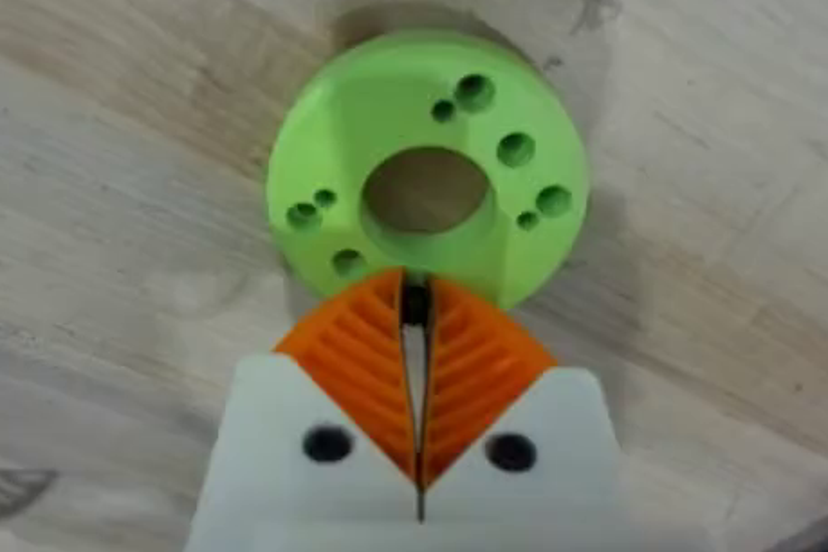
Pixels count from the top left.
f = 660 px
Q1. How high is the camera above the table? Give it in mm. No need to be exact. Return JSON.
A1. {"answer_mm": 182}

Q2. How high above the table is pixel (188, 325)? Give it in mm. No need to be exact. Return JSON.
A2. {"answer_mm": 0}

